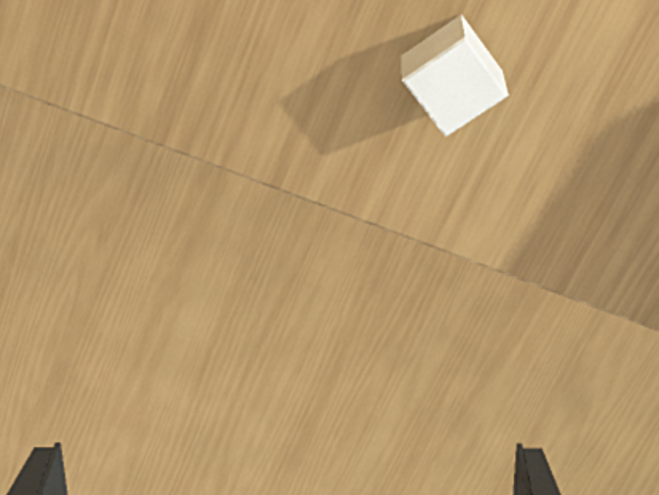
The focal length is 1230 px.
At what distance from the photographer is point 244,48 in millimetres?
409

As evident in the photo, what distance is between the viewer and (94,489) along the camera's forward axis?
4.393ft

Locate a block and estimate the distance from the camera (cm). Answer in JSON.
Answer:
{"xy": [453, 75], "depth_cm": 38.5}

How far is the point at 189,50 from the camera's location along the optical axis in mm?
410

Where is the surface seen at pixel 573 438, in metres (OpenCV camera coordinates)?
(0.255, 0.199, 1.283)

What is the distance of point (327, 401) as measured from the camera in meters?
1.27

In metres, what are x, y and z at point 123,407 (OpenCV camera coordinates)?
(-0.214, 0.166, 1.286)

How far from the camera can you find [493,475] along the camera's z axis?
51.55 inches

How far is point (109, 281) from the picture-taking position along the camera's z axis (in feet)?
3.99

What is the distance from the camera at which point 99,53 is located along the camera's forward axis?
412mm

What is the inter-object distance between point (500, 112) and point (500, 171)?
2.2 centimetres

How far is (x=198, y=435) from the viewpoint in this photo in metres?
1.30
